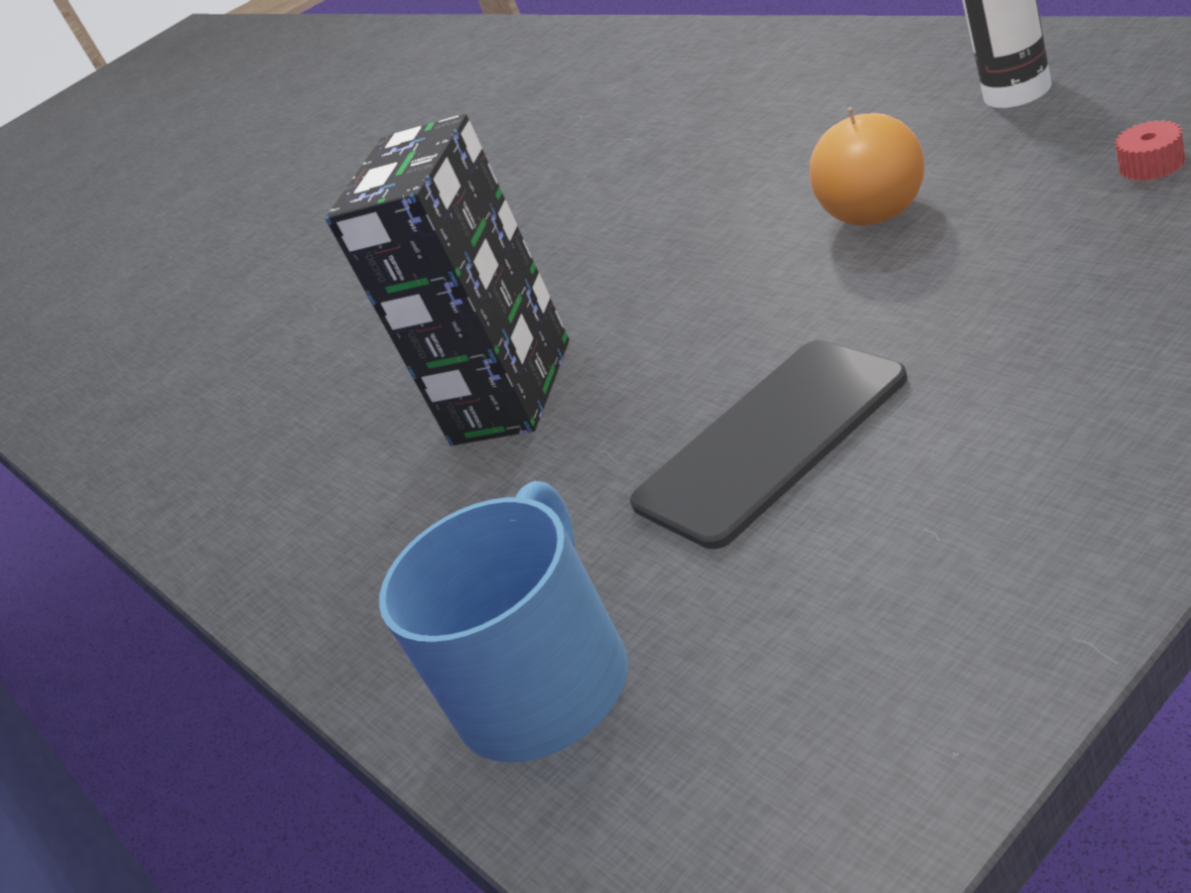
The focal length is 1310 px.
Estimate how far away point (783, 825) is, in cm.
50.4
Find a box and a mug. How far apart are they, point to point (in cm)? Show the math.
Box: at (452, 280), depth ≈ 72.6 cm
Mug: at (520, 655), depth ≈ 54.5 cm
Difference in the image plane ≈ 18.6 cm
Depth difference = 72.6 − 54.5 = 18.1 cm
Straight-line distance = √(difference in the image plane² + depth difference²) = √(18.6² + 18.1²) = 26.0 cm
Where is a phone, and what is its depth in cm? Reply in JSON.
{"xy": [766, 443], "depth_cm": 68.1}
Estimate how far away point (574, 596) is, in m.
0.56
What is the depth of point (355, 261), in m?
0.73
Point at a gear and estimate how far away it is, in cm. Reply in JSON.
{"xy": [1150, 150], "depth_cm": 74.5}
